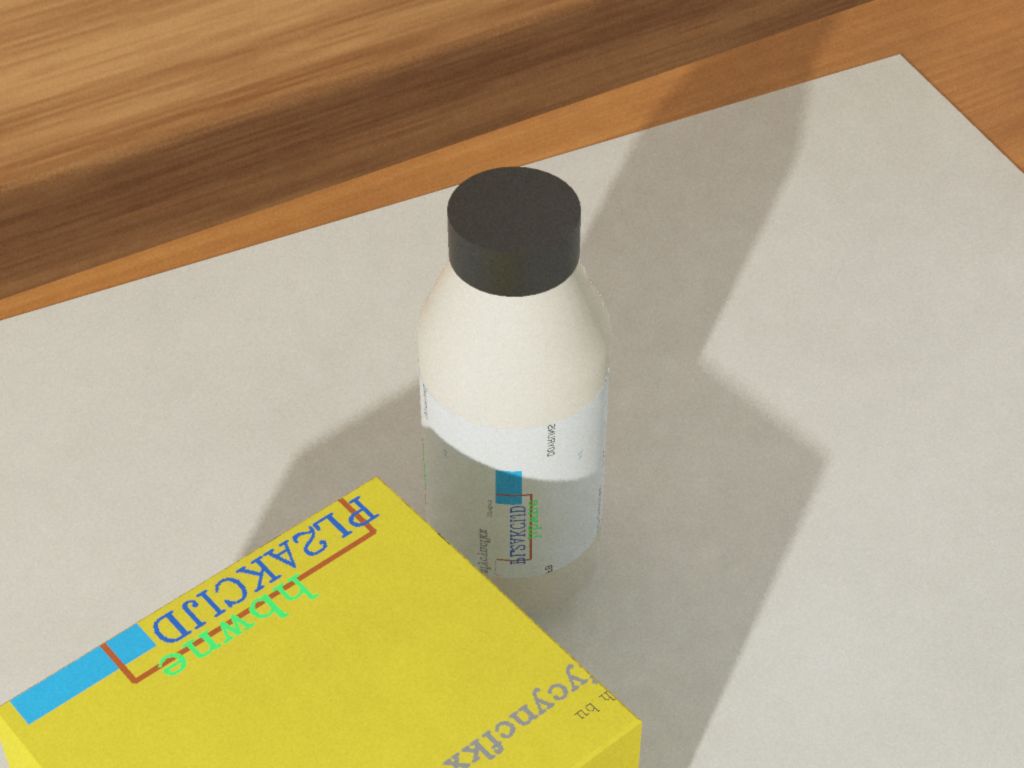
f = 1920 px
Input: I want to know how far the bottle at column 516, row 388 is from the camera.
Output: Approx. 43.7 cm.
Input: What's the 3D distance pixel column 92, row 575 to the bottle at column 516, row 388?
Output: Approx. 13.9 cm.
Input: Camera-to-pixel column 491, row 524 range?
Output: Approx. 47.1 cm.
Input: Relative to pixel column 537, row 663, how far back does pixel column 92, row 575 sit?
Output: Approx. 10.9 cm.
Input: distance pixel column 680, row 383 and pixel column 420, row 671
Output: Approx. 18.4 cm.
